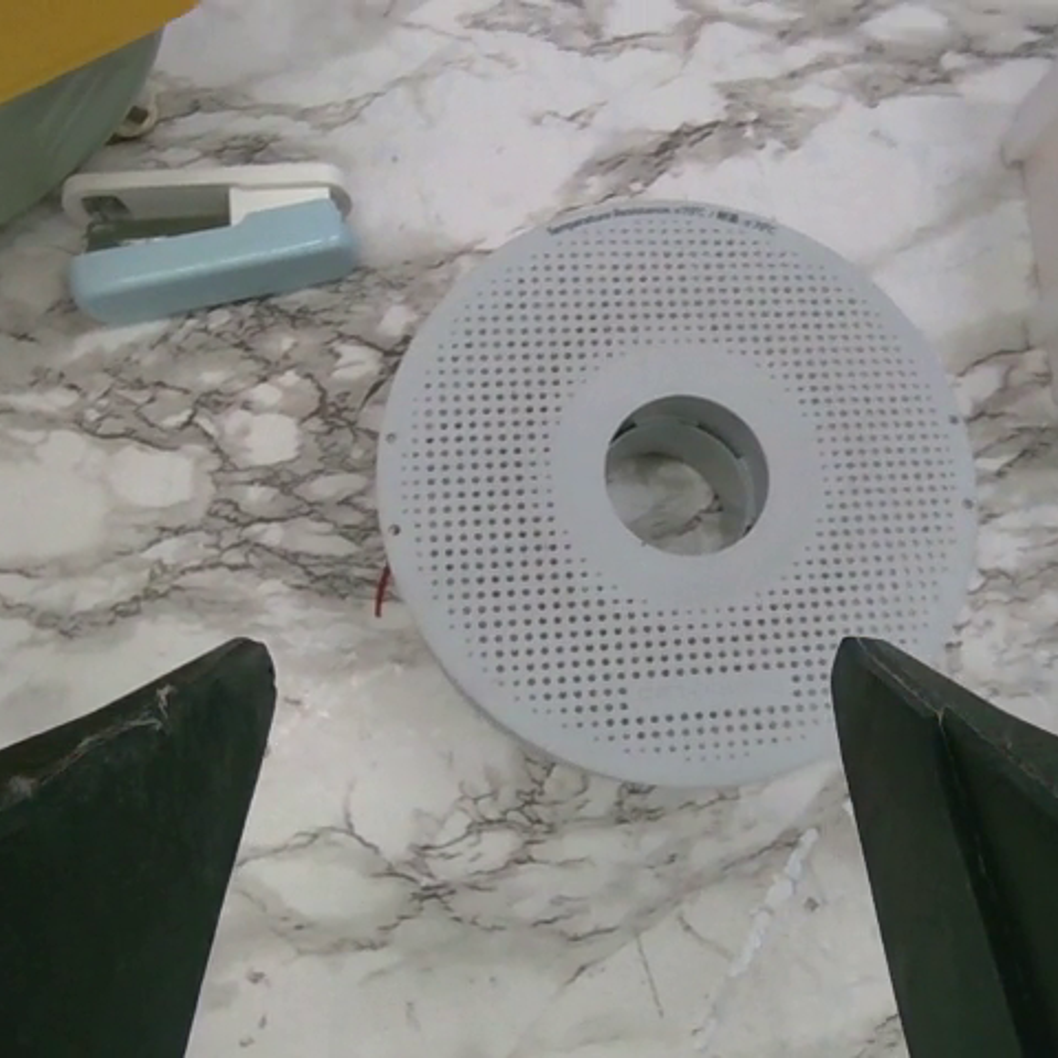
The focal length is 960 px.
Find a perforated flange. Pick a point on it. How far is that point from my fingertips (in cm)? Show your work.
Where the fingertips would meet: pixel (557, 661), depth ≈ 14.9 cm
Perforated flange: pixel (662, 329), depth ≈ 32.3 cm
Ahead = object depth - fingertip depth = 32.3 - 14.9 = 17.4 cm
Right of the fingertips ≈ 2.7 cm
Down from the fingertips ≈ -9.0 cm
Straight-line distance = sqrt(ahead^2 + right^2 + down^2) = sqrt(17.4^2 + 2.7^2 + (-9.0)^2) = 19.8 cm
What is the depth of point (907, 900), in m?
0.12
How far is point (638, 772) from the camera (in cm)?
28.8
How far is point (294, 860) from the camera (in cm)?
33.3
